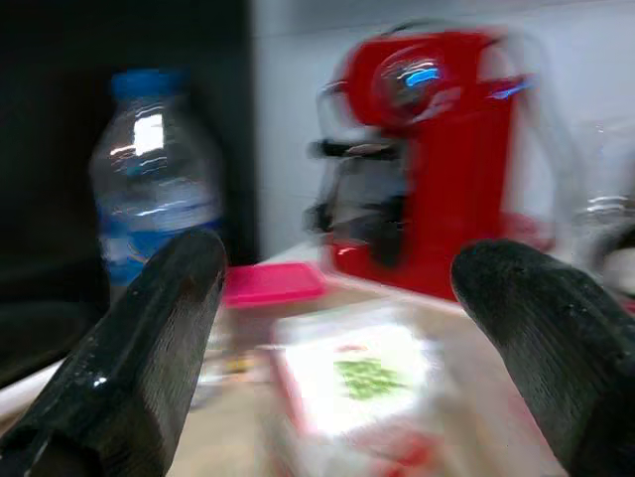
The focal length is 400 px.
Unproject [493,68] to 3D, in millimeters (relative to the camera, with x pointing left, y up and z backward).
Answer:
(-176, 166, -400)

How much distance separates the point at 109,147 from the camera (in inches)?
9.15

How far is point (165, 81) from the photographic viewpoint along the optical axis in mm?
231

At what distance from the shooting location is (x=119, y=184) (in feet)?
0.756

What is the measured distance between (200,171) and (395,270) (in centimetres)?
28.8

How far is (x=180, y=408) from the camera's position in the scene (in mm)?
72

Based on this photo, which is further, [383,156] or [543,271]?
[383,156]

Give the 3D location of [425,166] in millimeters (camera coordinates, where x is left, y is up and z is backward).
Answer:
(-115, 72, -429)

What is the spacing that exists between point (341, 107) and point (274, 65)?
1.204 ft

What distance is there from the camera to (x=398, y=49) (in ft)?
1.351

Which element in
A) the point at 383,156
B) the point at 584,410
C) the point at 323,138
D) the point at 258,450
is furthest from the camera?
the point at 323,138

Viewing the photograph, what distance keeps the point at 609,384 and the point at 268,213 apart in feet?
2.576

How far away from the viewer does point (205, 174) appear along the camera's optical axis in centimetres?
24.6

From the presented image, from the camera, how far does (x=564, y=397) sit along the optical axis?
6.5 centimetres

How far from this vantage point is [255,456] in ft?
0.736

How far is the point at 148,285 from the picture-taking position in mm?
69

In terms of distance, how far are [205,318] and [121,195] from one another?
6.87 inches

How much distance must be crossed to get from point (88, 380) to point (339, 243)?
0.469 metres

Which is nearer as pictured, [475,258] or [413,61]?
[475,258]

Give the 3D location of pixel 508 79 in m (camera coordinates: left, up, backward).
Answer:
(-0.200, 0.162, -0.418)

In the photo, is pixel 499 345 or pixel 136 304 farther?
pixel 499 345

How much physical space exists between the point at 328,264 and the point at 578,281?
1.529 feet

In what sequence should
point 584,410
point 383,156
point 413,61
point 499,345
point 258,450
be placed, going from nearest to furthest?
point 584,410, point 499,345, point 258,450, point 413,61, point 383,156
